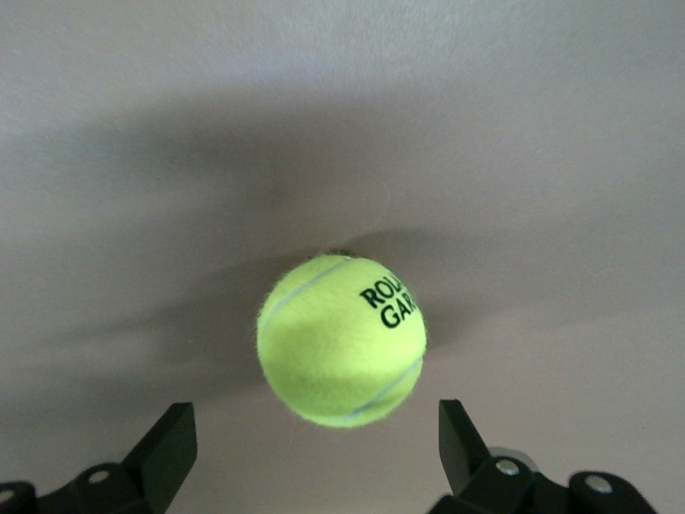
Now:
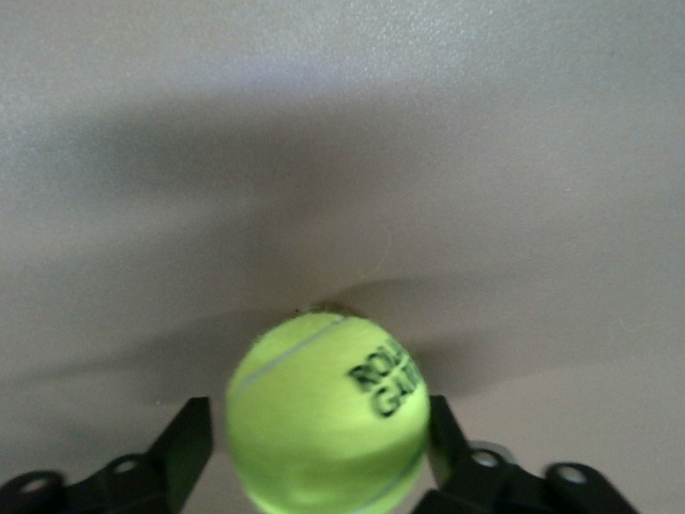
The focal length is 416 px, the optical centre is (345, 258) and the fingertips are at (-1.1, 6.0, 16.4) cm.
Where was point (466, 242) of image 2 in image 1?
[457, 202]
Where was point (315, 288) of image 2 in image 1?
[323, 241]
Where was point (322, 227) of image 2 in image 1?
[326, 191]
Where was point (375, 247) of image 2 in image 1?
[376, 204]
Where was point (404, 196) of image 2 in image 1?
[401, 163]
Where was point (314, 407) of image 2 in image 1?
[334, 319]
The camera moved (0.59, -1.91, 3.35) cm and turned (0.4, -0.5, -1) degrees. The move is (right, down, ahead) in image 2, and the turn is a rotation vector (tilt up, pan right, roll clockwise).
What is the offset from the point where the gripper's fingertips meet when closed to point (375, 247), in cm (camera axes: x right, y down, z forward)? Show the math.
Same point in image 1: (376, 204)
Lens distortion: small
Corrected for the turn = (376, 204) rotated by (-0.4, 0.5, 1) degrees = (381, 207)
Parallax in y = 207 − 247 = -40 px
Pixels from centre = 207 − 258 = -51 px
Depth = (focal length × move down − pixels from centre × move ahead) / parallax = (416 × (-1.91) − (-51) × 3.35) / (-40) = (-794.56 − (-170.85)) / (-40) = -623.71 / (-40) = 15.6 cm
Right of the camera = (x − centre x) × depth / focal length = (375 − 345) × 15.6 / 416 = 1.1 cm
Down from the camera = (y − centre y) × depth / focal length = (247 − 258) × 15.6 / 416 = -0.4 cm
From the fingertips = (right, down, depth) − fingertips = (1.1, -0.4, 15.6) − (-1.1, 6.0, 16.4) = (2.2, -6.4, -0.8) cm
If I closed now, would that point be between the fingertips? no
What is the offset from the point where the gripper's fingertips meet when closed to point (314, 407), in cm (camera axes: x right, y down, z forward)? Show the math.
Same point in image 1: (334, 319)
Lens distortion: small
Corrected for the turn = (334, 319) rotated by (-0.4, 0.5, 1) degrees = (337, 322)
Parallax in y = 322 − 407 = -85 px
Pixels from centre = 322 − 258 = 64 px
Depth = (focal length × move down − pixels from centre × move ahead) / parallax = (416 × (-1.91) − 64 × 3.35) / (-85) = (-794.56 − 214.4) / (-85) = -1008.96 / (-85) = 11.9 cm
Right of the camera = (x − centre x) × depth / focal length = (314 − 345) × 11.9 / 416 = -0.9 cm
Down from the camera = (y − centre y) × depth / focal length = (407 − 258) × 11.9 / 416 = 4.3 cm
From the fingertips = (right, down, depth) − fingertips = (-0.9, 4.3, 11.9) − (-1.1, 6.0, 16.4) = (0.2, -1.7, -4.5) cm
If I closed now, would that point be between the fingertips? no
